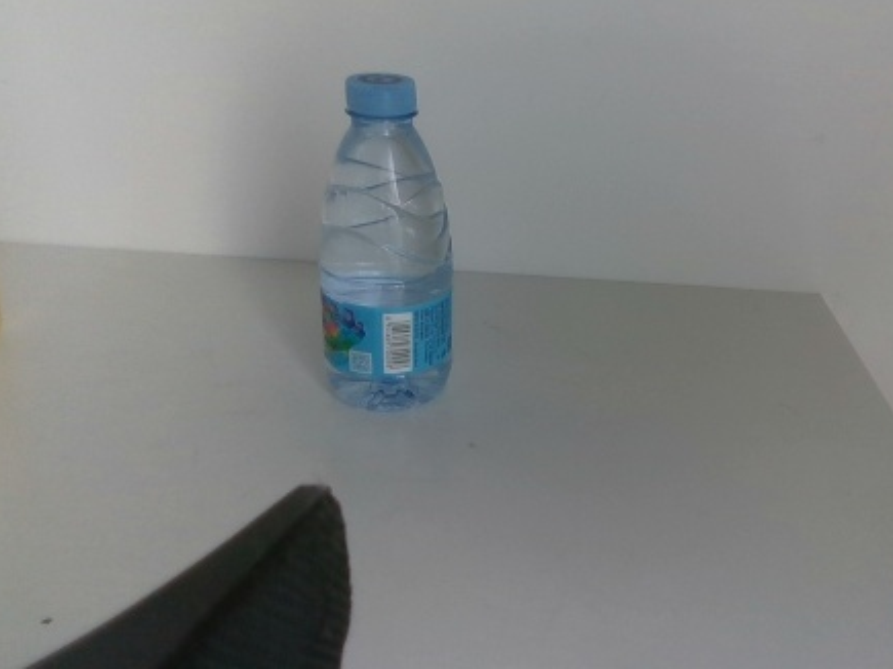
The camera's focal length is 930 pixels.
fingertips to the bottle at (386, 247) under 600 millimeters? yes
